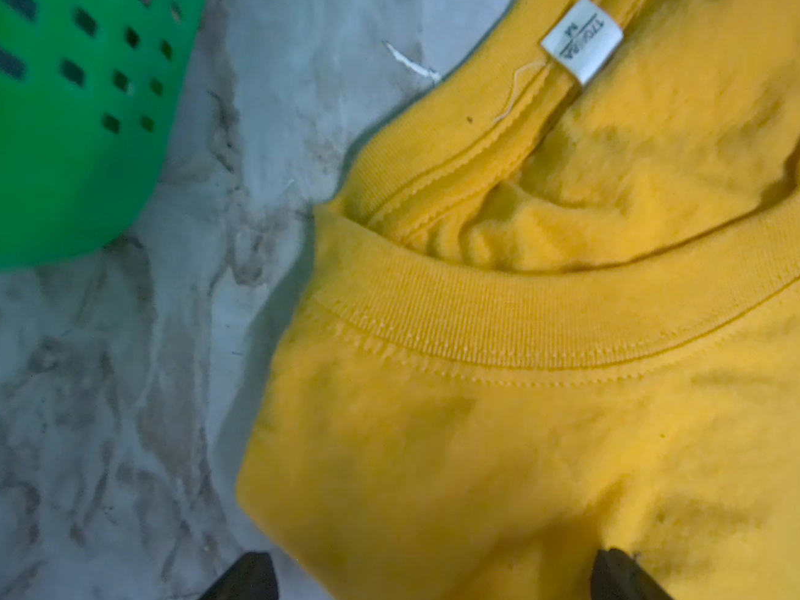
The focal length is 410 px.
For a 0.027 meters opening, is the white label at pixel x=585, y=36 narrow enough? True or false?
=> true
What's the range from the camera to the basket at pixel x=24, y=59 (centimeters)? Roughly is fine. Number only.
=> 6
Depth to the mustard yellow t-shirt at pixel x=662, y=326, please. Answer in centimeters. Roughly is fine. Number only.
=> 10
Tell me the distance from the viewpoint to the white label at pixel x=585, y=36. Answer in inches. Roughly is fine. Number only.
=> 4
